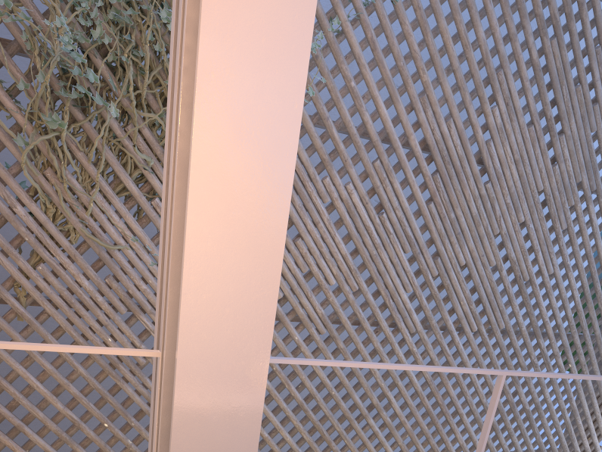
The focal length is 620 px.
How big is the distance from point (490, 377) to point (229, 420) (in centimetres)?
286

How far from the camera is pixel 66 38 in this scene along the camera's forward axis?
2.12 metres

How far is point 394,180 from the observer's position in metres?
3.04

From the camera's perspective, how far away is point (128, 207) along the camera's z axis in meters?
2.52

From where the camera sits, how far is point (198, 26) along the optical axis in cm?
100

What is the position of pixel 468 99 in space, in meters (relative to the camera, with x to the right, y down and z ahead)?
(0.72, -0.49, 3.19)

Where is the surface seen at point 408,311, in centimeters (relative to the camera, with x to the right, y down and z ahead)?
(53, 39, 317)

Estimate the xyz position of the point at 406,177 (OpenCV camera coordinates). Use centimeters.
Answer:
(46, -19, 310)

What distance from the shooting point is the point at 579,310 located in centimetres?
380

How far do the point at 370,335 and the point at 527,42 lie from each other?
1.41 metres

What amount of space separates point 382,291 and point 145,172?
1196mm

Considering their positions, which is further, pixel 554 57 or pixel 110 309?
pixel 554 57

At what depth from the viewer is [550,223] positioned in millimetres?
5062

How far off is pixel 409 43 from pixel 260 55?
217 cm

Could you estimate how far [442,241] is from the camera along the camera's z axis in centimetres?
323

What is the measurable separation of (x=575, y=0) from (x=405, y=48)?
113 centimetres

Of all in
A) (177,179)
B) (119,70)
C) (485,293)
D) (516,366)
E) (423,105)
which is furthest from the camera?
(516,366)

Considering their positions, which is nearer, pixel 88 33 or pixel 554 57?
pixel 88 33

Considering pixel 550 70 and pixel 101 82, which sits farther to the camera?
pixel 550 70

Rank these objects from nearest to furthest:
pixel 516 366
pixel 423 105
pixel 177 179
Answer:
pixel 177 179 < pixel 423 105 < pixel 516 366

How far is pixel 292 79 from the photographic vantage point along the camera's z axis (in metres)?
0.98

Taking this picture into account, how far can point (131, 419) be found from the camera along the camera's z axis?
249 centimetres

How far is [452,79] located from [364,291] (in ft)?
6.67
